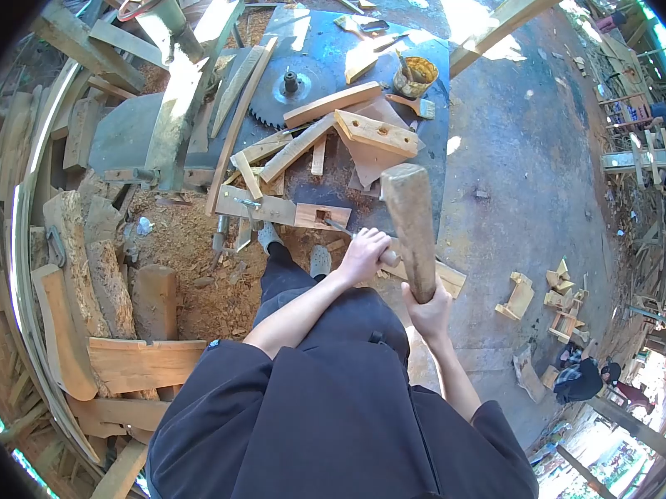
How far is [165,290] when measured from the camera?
1.28 m

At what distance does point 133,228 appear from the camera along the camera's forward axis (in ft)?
4.41

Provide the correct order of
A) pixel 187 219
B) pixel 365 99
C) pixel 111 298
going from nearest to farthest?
pixel 365 99, pixel 111 298, pixel 187 219

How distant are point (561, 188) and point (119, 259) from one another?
3479 millimetres

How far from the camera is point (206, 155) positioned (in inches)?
26.75

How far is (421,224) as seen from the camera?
0.34m

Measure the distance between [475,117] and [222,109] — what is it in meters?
1.62

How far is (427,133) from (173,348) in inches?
66.06

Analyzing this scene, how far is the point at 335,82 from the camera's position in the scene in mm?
687

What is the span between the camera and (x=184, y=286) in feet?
4.56

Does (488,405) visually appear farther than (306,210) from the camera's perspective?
No

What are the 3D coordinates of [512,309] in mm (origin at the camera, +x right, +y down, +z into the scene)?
(1232, 409, 1410)

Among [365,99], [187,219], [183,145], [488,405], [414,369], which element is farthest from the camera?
[414,369]

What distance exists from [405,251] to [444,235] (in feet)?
4.12

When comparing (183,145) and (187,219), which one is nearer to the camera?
(183,145)

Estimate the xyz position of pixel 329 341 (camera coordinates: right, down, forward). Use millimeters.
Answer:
(-7, 163, 436)

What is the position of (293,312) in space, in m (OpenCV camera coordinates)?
(-0.074, 0.116, 0.460)

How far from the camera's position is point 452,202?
4.861ft

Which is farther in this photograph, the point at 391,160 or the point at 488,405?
the point at 391,160

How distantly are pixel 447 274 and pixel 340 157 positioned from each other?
1.12 metres

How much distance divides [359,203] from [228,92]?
0.57m

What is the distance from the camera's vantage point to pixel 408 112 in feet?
2.30

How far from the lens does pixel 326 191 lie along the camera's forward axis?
72.7cm
